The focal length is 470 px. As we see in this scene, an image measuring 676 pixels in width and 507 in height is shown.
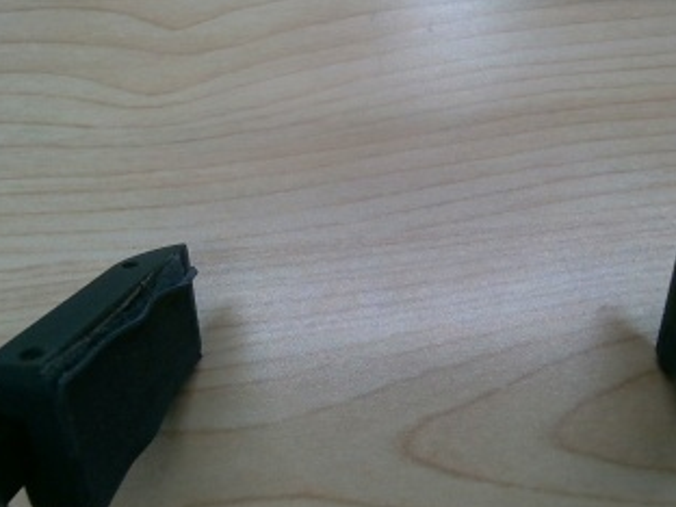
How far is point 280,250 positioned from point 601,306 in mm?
70

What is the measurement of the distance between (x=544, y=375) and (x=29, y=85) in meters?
0.15

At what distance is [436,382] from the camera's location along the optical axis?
0.09m

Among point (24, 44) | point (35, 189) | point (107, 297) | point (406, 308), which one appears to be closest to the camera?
point (107, 297)

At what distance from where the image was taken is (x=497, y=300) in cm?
9.6

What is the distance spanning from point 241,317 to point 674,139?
0.11 meters

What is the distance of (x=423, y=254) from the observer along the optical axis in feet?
0.34

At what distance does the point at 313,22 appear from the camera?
0.13 m

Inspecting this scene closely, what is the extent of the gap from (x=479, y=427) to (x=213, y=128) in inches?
3.67

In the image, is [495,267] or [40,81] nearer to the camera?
[495,267]

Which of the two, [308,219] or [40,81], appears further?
[40,81]

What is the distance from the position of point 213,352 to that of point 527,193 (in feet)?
0.25

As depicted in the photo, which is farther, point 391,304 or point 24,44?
point 24,44

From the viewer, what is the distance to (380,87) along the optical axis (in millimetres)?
123

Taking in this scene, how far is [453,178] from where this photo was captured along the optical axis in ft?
0.36

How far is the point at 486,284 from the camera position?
0.10 metres

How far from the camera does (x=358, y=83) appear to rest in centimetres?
12.4

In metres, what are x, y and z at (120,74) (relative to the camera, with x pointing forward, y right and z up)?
(0.132, -0.058, 0.048)

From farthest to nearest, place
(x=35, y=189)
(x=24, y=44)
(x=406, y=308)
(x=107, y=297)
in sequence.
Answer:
(x=24, y=44)
(x=35, y=189)
(x=406, y=308)
(x=107, y=297)

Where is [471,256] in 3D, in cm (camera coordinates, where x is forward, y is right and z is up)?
(10.1, 2.9, -0.1)

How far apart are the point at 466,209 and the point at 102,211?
0.277 ft

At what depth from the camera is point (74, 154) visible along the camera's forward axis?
122 mm

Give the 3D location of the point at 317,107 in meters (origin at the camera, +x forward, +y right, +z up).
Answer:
(0.121, -0.005, 0.037)
